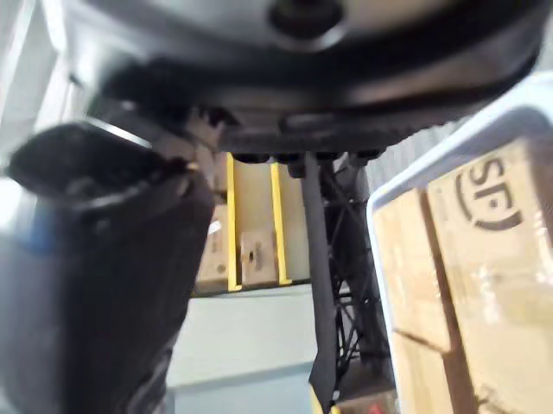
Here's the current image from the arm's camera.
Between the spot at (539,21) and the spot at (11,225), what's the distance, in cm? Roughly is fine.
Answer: Just about 9 cm.
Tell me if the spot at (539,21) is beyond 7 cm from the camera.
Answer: no
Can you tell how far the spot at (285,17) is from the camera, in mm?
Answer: The camera is 41 mm from the spot at (285,17).
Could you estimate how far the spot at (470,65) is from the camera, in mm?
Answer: Its depth is about 46 mm.
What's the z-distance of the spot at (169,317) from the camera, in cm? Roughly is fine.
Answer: Estimated at 6 cm.
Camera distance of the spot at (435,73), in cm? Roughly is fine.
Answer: Roughly 5 cm.
